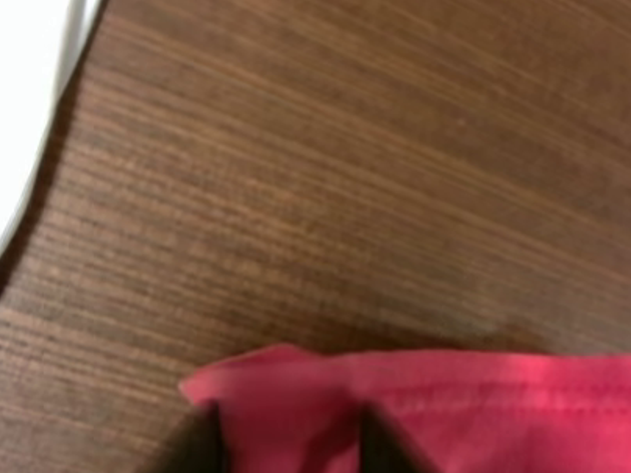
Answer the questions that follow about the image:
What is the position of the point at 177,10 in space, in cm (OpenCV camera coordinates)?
(-3.4, -5.6, 12.3)

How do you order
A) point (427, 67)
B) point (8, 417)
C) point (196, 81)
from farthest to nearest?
point (427, 67)
point (196, 81)
point (8, 417)

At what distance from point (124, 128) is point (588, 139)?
5.35 inches

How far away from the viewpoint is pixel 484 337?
13.9 cm

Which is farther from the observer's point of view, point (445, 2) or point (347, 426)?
point (445, 2)

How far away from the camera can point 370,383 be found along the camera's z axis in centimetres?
12.5

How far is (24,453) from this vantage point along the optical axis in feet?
0.331

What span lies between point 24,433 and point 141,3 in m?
0.101

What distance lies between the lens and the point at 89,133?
0.371 ft

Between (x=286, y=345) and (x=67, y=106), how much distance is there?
2.94 inches

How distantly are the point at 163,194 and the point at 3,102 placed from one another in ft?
0.122

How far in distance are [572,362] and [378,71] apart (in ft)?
0.320

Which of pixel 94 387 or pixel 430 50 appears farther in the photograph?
pixel 430 50

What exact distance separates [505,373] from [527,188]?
5.4cm

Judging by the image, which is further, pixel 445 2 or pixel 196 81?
pixel 445 2

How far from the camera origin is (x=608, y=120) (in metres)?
0.164

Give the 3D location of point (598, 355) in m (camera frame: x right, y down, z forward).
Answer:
(0.083, 0.035, 0.151)

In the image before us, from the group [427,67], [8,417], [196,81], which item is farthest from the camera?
[427,67]

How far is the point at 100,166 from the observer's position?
0.371 feet

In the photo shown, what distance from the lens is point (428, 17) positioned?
0.147 meters

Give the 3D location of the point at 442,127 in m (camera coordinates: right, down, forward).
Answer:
(0.035, -0.030, 0.144)

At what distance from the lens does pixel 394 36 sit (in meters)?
0.142

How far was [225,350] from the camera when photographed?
117 mm
